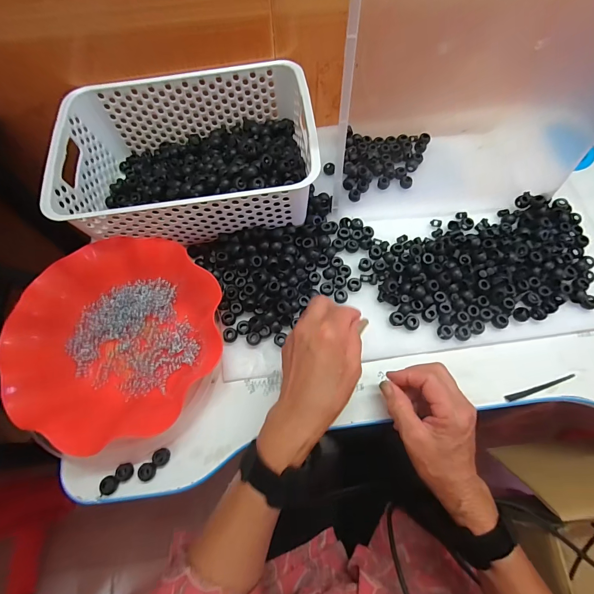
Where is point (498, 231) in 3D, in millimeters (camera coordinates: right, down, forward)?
(266, -87, 449)

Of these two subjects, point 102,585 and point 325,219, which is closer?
point 325,219

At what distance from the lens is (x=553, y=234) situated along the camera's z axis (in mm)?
441

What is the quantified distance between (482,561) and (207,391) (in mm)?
310

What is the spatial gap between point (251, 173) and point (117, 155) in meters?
0.263

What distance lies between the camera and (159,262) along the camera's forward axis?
0.413 m

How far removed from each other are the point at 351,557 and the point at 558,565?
0.219 m

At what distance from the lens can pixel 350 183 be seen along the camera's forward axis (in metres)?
0.477

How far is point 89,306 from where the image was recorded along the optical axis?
1.392 feet

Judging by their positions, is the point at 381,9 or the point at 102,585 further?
the point at 102,585

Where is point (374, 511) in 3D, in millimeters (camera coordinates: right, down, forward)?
(100, 276, 449)

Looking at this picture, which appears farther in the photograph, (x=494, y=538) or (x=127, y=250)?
(x=127, y=250)

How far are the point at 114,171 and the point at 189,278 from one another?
0.803 feet

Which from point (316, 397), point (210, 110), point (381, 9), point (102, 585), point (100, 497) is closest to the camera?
point (316, 397)

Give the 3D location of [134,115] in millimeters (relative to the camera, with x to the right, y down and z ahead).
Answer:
(-228, -256, 469)

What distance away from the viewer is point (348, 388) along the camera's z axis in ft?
0.981

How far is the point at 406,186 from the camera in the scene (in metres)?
0.488

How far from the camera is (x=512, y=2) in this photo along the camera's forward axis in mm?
393

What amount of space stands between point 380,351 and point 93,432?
319 millimetres

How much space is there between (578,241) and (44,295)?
2.209 ft

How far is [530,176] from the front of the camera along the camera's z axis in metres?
0.483

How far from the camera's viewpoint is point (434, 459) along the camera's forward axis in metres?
0.318

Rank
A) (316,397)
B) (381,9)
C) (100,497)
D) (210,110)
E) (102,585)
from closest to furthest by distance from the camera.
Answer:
(316,397) < (100,497) < (381,9) < (210,110) < (102,585)
